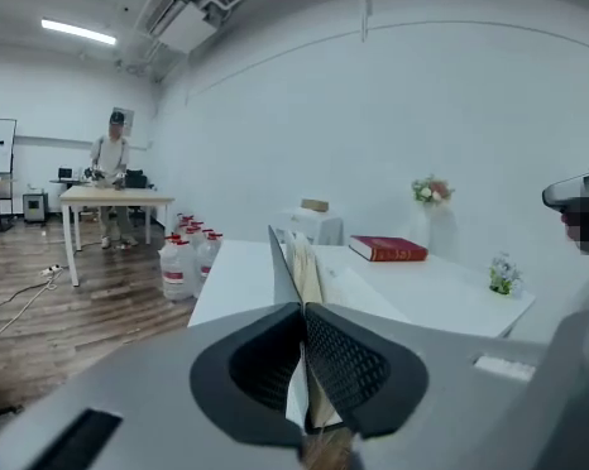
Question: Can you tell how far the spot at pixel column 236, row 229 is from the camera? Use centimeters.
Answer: 179.2 cm

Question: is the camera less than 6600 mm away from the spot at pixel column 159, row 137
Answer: yes

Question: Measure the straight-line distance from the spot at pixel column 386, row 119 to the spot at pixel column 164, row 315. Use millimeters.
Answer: 2002 mm

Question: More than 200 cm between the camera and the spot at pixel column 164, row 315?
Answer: no

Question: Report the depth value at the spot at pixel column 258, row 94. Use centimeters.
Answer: 146.0 cm

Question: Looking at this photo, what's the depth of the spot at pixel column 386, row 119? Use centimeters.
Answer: 90.8 cm

